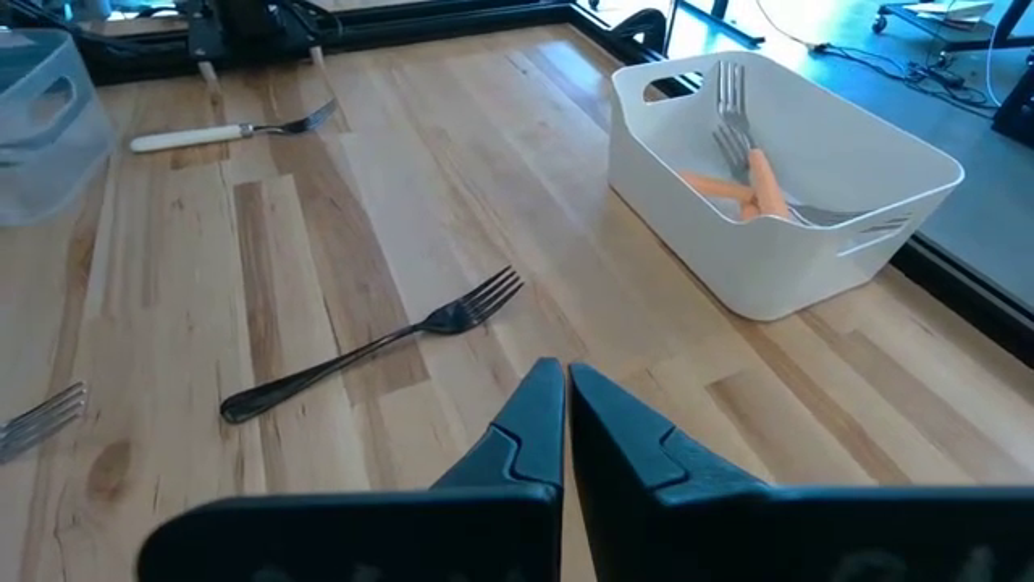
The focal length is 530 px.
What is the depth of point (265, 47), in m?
0.54
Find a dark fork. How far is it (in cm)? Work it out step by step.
Pixel: (461, 314)
Opposite edges: (227, 420), (521, 282)
Size in pixels = sqrt((521 - 227)^2 + (420 - 282)^2) = 325 px
Physical size ≈ 17.9 cm
Distance from the camera = focal length * physical size / size in pixels = 530 * 17.9 / 325 = 29.2 cm
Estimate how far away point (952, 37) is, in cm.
276.0
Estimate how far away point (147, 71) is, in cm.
51.8
